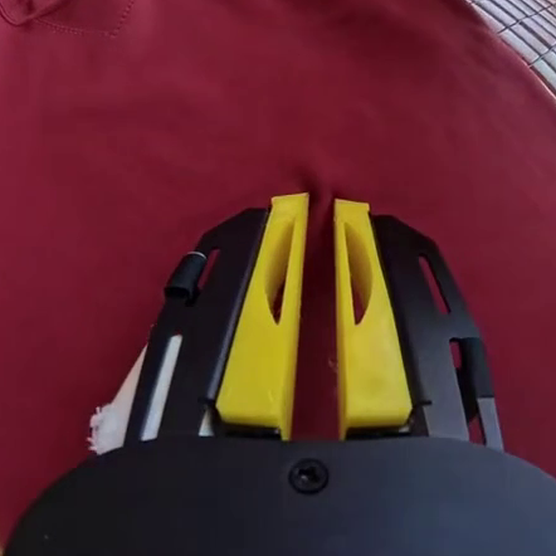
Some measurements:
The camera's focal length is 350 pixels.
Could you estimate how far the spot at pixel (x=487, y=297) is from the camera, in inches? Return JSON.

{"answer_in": 5.6}

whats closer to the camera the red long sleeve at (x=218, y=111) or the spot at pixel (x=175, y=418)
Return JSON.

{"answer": "spot at pixel (x=175, y=418)"}

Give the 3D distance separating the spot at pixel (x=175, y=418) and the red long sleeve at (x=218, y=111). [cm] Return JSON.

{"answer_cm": 14.9}

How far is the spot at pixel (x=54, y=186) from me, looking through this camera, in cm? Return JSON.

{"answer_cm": 15.6}

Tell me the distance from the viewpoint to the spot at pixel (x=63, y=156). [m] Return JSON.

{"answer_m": 0.158}

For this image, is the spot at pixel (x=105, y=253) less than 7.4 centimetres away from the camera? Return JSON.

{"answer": false}

